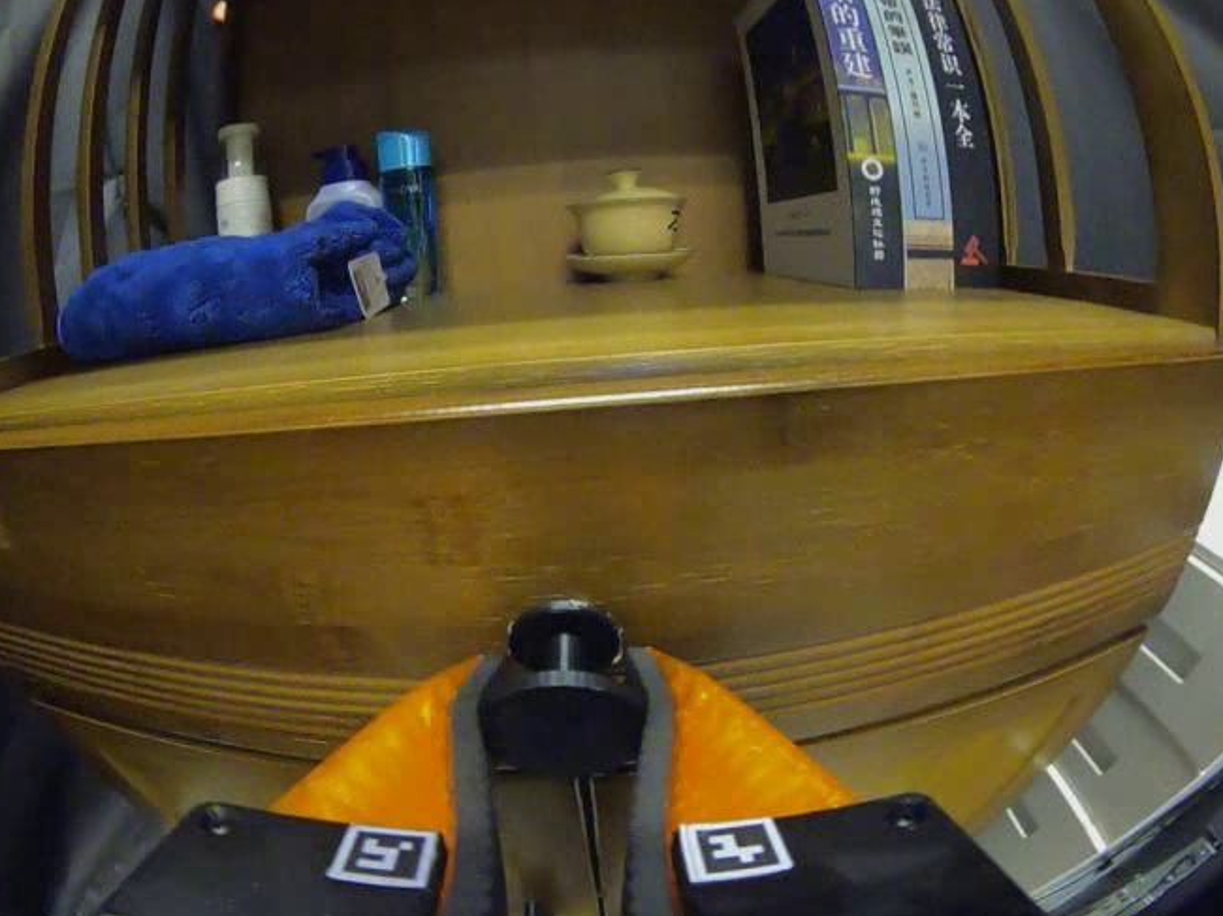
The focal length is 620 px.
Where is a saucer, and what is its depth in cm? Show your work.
Location: (614, 266)
Opposite edges: (573, 268), (686, 261)
Size in the image = sqrt((686 - 573)**2 + (268 - 261)**2) = 113 px
Actual size ~ 7.9 cm
Depth = focal length * actual size / size in the image = 620 * 7.9 / 113 = 43.3 cm
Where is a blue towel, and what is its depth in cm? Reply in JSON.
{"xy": [221, 290], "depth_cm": 24.5}
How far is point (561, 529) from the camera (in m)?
0.15
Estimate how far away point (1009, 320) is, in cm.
17.9
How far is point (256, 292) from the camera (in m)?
0.25
